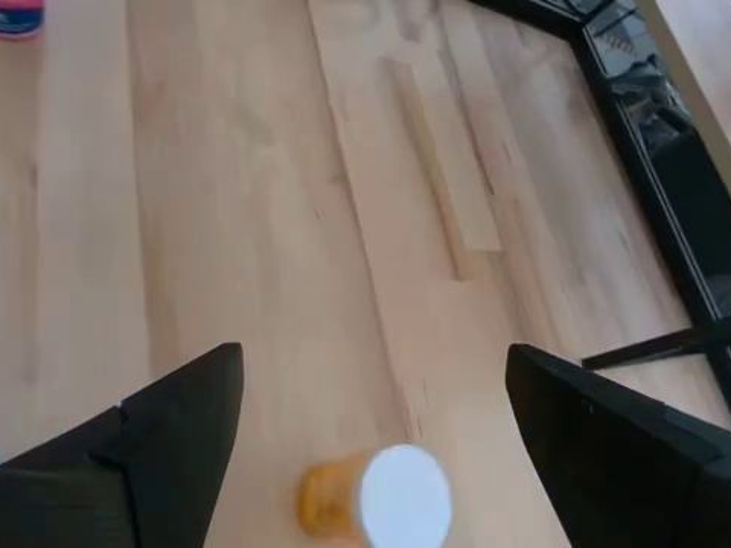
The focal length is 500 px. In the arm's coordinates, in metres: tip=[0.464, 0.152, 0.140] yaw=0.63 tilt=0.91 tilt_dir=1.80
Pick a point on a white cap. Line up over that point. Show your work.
White cap: pixel (404, 495)
Where the gripper would land: (213, 445)
Error right in the picture: about 0.064 m
Error up in the picture: about -0.023 m
Picture right, in the arm's axes = (cos(yaw), sin(yaw)) = (cos(0.63), sin(0.63)) = (0.808, 0.589)
Picture up, in the arm's axes = (-sin(yaw), cos(yaw)) = (-0.589, 0.808)
Move = error right * picture right + error up * picture up = 0.064 * (0.808, 0.589) + (-0.023) * (-0.589, 0.808) = (0.065, 0.019) m
New position = tip + move = (0.464, 0.152) + (0.065, 0.019) = (0.529, 0.171) m
Length of the move = sqrt(0.065^2 + 0.019^2) = 0.068 m
Already lined up (within 0.02 m)? 0.068 >= 0.02, so no
